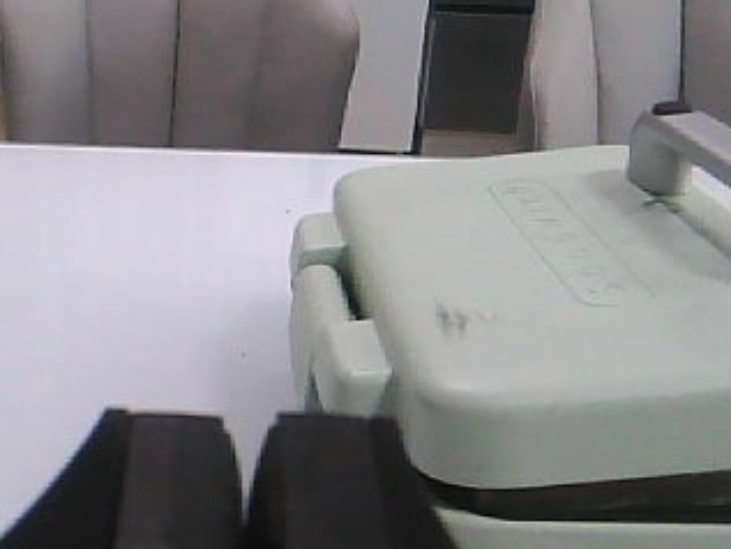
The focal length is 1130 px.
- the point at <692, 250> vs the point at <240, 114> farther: point at <240, 114>
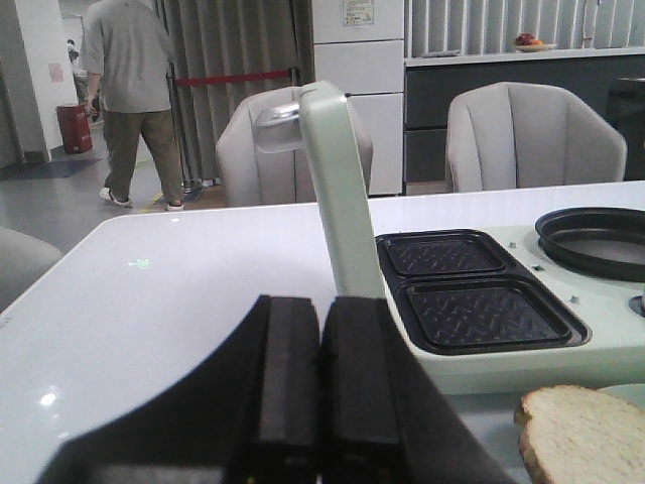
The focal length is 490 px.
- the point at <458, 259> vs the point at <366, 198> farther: point at <458, 259>
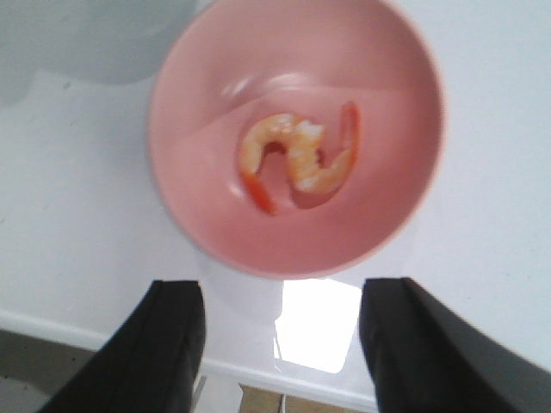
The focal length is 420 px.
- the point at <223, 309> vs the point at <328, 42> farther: point at <223, 309>
